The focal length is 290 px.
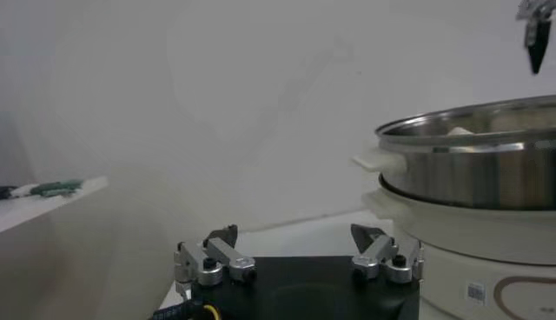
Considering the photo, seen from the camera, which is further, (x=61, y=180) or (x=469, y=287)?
(x=61, y=180)

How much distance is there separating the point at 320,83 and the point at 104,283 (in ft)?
2.425

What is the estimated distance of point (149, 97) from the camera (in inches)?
25.60

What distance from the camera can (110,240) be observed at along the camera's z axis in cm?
71.0

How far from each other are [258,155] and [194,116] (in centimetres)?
17.4

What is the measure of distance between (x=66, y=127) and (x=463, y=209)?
2.582 ft

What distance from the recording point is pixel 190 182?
0.689 meters

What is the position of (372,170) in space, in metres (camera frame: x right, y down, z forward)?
(0.108, 0.009, 0.338)

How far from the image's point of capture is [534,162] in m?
0.244

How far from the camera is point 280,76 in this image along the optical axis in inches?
25.64

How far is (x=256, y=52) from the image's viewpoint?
0.640m

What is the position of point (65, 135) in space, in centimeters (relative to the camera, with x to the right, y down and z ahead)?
(-50.3, -6.4, 66.0)

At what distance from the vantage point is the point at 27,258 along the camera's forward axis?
0.710 m

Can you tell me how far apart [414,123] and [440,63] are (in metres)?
0.285

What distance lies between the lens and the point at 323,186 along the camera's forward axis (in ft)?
2.307

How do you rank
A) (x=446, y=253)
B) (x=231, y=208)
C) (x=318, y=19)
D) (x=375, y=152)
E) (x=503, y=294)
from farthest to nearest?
(x=231, y=208) > (x=318, y=19) > (x=375, y=152) > (x=446, y=253) > (x=503, y=294)

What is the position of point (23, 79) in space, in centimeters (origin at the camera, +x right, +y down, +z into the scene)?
(-57.7, -18.6, 63.5)

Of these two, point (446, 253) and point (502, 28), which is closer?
point (446, 253)

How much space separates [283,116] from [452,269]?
0.461 meters

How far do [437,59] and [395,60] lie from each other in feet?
0.323

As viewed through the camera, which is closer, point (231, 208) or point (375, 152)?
point (375, 152)

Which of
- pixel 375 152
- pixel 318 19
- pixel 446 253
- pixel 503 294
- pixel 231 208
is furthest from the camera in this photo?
pixel 231 208

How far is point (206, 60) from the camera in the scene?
2.097 feet
